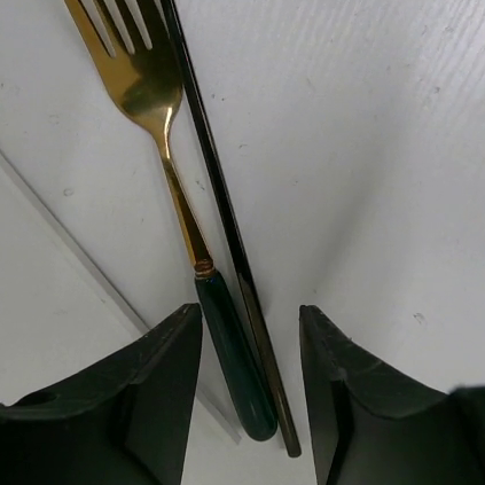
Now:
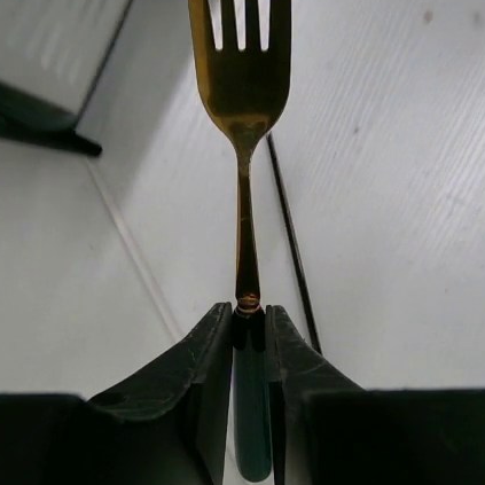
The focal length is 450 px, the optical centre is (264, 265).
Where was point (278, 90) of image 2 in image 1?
moved
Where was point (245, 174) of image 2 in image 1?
moved
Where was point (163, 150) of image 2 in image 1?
out of view
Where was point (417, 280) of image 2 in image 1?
[452, 122]
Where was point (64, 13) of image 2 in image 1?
out of view
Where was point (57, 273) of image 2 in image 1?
out of view
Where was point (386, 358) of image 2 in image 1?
[394, 257]
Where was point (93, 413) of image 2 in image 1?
on the gripper
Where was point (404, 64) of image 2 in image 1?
out of view
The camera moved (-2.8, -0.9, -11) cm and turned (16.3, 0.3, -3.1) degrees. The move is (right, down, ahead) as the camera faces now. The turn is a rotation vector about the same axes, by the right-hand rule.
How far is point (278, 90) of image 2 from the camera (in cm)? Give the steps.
In image 1: it moved, so can't triangulate
Depth by eye ≈ 11.5 cm
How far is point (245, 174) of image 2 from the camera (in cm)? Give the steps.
In image 1: it moved, so can't triangulate
Depth by eye ≈ 12.6 cm
